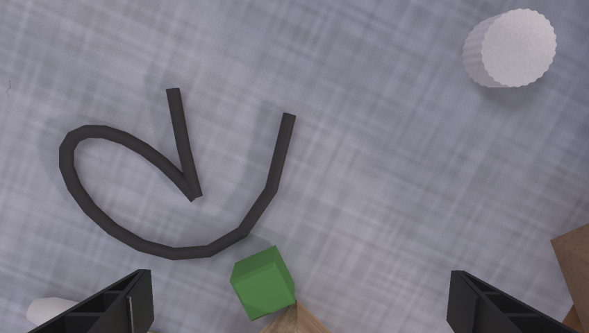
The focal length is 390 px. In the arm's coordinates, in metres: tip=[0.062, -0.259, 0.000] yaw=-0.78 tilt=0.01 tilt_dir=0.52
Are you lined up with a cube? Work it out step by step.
Cube: pixel (263, 283)
Spot straight below the gripper: (297, 231)
Offset right in the image ≈ -0.014 m
Offset up in the image ≈ -0.015 m
Image right, in the arm's axes = (cos(yaw), sin(yaw)) = (cos(-0.78), sin(-0.78)) = (0.711, -0.703)
Image up, in the arm's axes = (-sin(yaw), cos(yaw)) = (0.703, 0.711)
Move = offset right * image right + offset up * image up = -0.014 * (0.711, -0.703) + (-0.015) * (0.703, 0.711) = (-0.020, -0.001) m
Target = tip + move = (0.062, -0.259) + (-0.020, -0.001) = (0.042, -0.260) m
Length of the move = sqrt((-0.020)^2 + (-0.001)^2) = 0.02002 m
Lined up (within 0.02 m)? 0.02002 >= 0.02, so no
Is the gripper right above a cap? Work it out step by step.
Cap: pixel (510, 49)
Spot straight below the gripper: (297, 231)
Offset right in the image ≈ 0.078 m
Offset up in the image ≈ 0.077 m
Image right, in the arm's axes = (cos(yaw), sin(yaw)) = (cos(-0.78), sin(-0.78)) = (0.711, -0.703)
Image up, in the arm's axes = (-sin(yaw), cos(yaw)) = (0.703, 0.711)
Move = offset right * image right + offset up * image up = 0.078 * (0.711, -0.703) + 0.077 * (0.703, 0.711) = (0.110, 0.000) m
Target = tip + move = (0.062, -0.259) + (0.110, 0.000) = (0.172, -0.259) m
Length of the move = sqrt(0.110^2 + 0.000^2) = 0.110 m
Lined up (within 0.02 m)? 0.110 >= 0.02, so no
